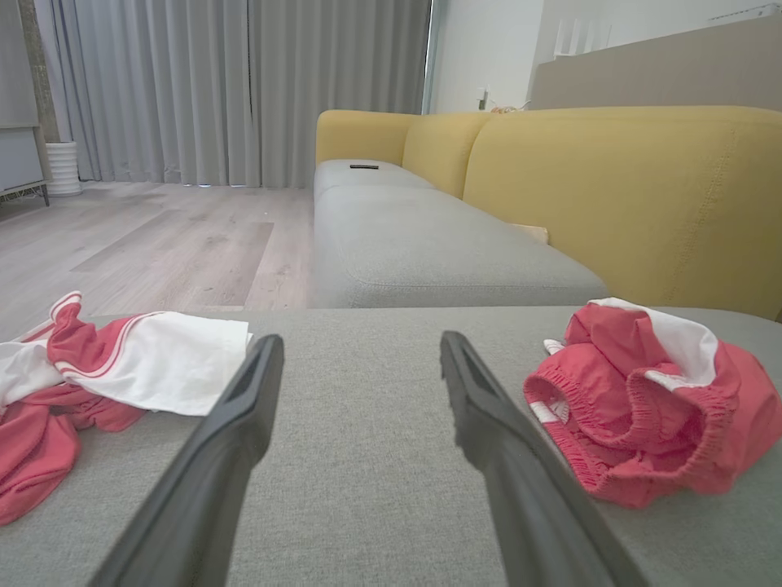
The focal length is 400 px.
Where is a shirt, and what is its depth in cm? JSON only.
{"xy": [41, 392], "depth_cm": 26.6}
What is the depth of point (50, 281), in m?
1.45
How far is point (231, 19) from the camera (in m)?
3.16
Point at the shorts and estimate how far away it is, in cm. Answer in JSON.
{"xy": [653, 403], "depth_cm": 24.2}
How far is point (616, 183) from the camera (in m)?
0.84
